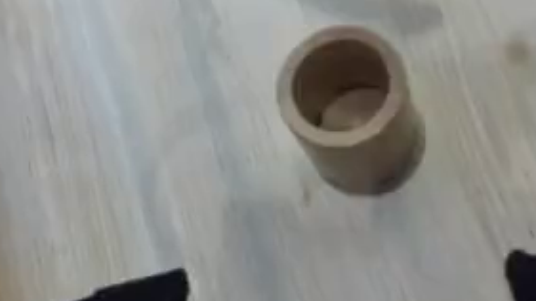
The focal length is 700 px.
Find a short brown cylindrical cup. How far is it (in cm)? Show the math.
Location: (361, 80)
Endpoints: (325, 32), (375, 194)
Size in pixels = sqrt((375 - 325)**2 + (194 - 32)**2) = 170 px
Real size ~ 8.2 cm
Depth = focal length * real size / size in pixels = 700 * 8.2 / 170 = 33.8 cm
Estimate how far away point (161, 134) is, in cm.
38.2
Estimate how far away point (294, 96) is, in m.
0.314
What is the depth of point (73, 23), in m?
0.413
